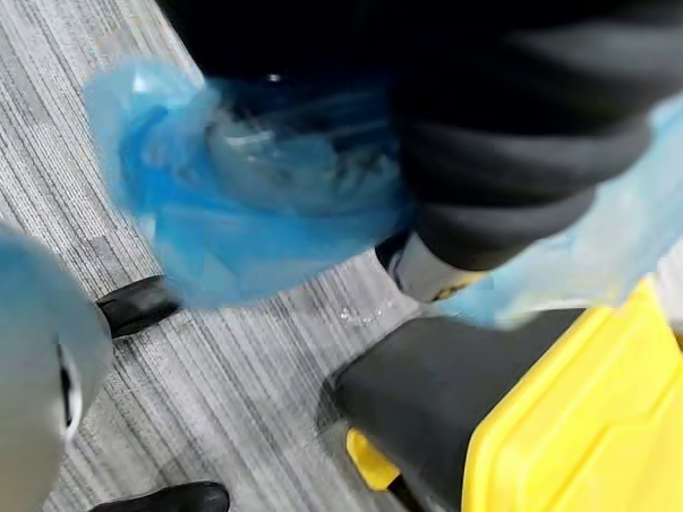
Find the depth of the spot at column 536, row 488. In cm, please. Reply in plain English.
Around 23.8 cm.
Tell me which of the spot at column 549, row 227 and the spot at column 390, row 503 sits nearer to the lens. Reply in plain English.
The spot at column 549, row 227 is closer.
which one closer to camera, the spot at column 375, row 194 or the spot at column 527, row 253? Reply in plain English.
That's the spot at column 375, row 194.
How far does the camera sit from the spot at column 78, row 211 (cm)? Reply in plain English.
Depth: 53.8 cm.
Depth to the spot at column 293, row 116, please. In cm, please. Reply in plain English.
Estimated at 8.5 cm.
